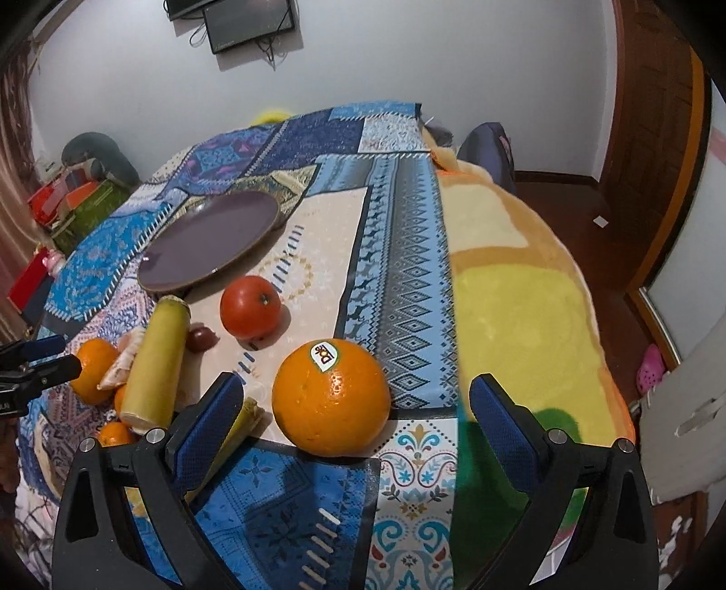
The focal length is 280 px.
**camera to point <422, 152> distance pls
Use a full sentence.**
The camera is separated from point <422, 152> by 0.404 m.

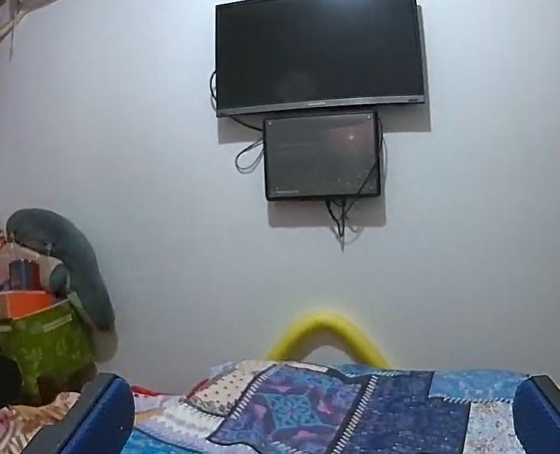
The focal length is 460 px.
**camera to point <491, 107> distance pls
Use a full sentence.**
The camera is separated from point <491, 107> by 1.411 m.

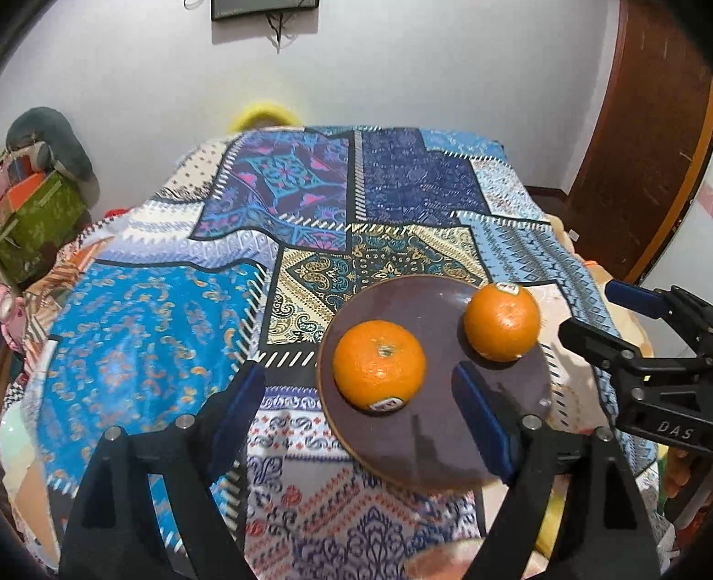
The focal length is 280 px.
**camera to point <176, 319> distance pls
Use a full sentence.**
The camera is separated from point <176, 319> by 0.207 m.

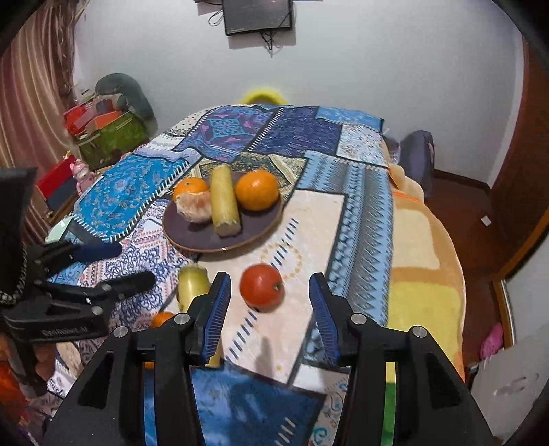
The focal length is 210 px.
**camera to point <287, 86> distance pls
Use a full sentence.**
The camera is separated from point <287, 86> by 1.115 m.

